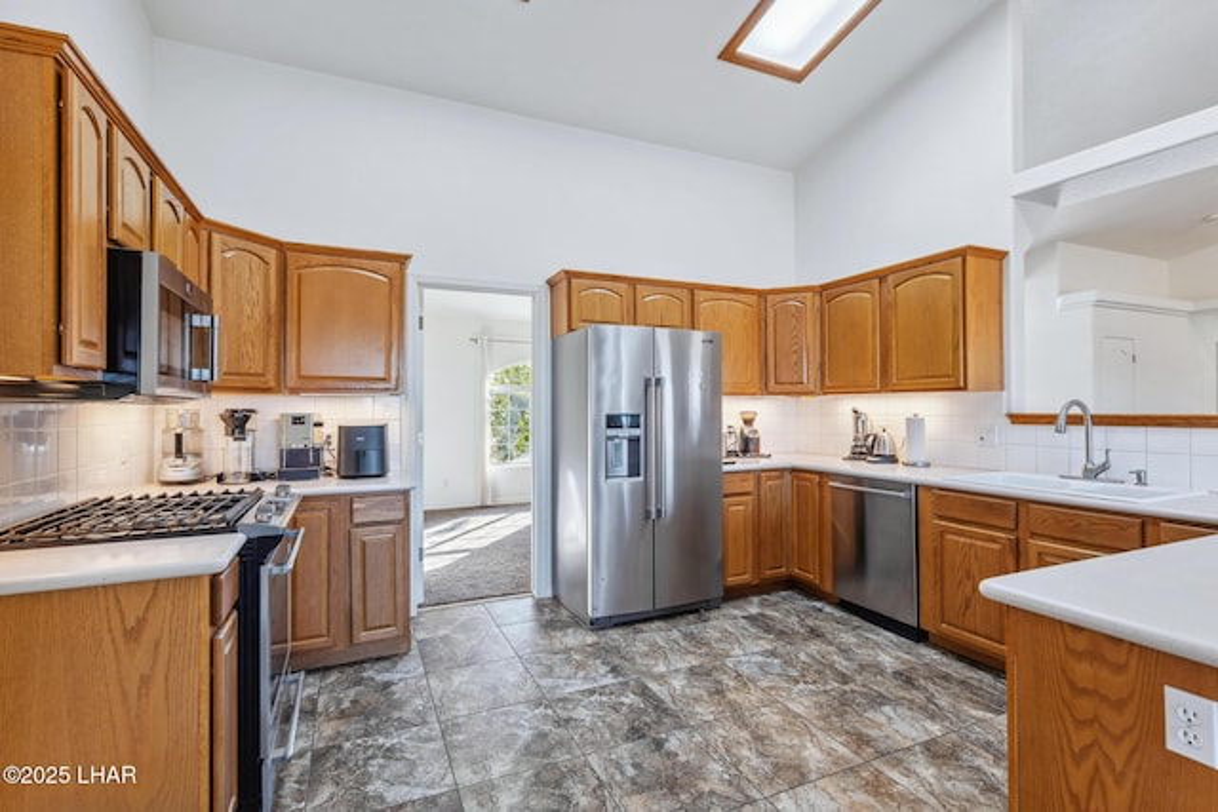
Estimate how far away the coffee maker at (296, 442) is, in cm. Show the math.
Endpoints: (300, 412), (298, 480)
Actual span ≈ 36.3 cm
Span in the image = √((300 − 298)² + (480 − 412)²) = 68 px
Focal length ≈ 560 px
Distance = focal length × actual span / span in the image = 560 × 36.3 / 68 = 298.9 cm
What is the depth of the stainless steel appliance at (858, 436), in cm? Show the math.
Endpoints: (859, 408), (854, 460)
Actual span ≈ 36.2 cm
Span in the image = √((859 − 854)² + (460 − 408)²) = 52 px
Distance = focal length × actual span / span in the image = 560 × 36.2 / 52 = 389.8 cm
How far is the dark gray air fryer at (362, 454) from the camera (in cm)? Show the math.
Endpoints: (362, 424), (362, 478)
Actual span ≈ 28.7 cm
Span in the image = 478 − 424 = 54 px
Distance = focal length × actual span / span in the image = 560 × 28.7 / 54 = 297.6 cm
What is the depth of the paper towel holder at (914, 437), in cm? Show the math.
Endpoints: (916, 413), (916, 467)
Actual span ≈ 34.1 cm
Span in the image = 467 − 413 = 54 px
Distance = focal length × actual span / span in the image = 560 × 34.1 / 54 = 353.6 cm
